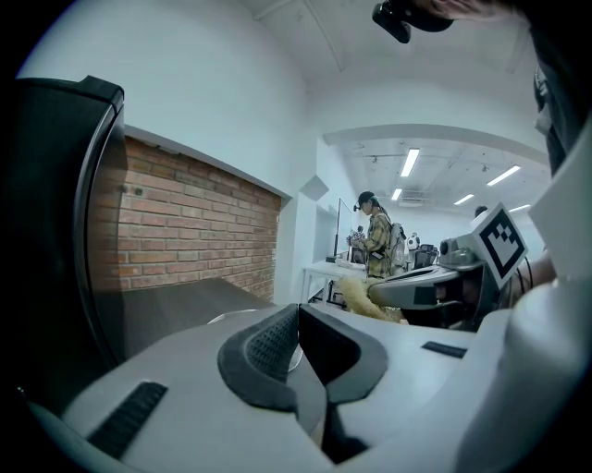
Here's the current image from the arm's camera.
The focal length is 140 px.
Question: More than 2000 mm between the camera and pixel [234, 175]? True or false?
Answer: False

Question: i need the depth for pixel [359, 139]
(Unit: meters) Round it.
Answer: ~1.25 m

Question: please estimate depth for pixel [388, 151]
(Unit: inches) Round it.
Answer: ~96 in

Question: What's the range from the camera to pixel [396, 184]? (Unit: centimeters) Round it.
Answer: ~371 cm

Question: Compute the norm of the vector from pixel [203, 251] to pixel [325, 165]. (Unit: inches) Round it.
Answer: ~53 in

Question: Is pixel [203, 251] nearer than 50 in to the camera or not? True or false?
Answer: True

